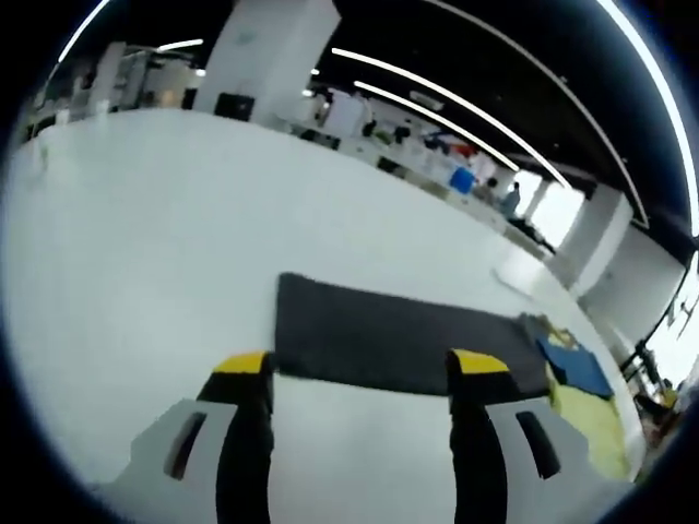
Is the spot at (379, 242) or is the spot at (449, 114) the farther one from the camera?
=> The spot at (449, 114).
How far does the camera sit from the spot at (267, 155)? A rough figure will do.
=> Approx. 49cm.
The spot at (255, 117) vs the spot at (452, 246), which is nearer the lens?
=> The spot at (452, 246).
